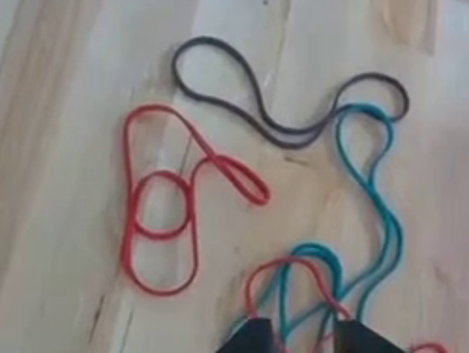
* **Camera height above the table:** 241 mm.
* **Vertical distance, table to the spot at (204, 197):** 0 mm.
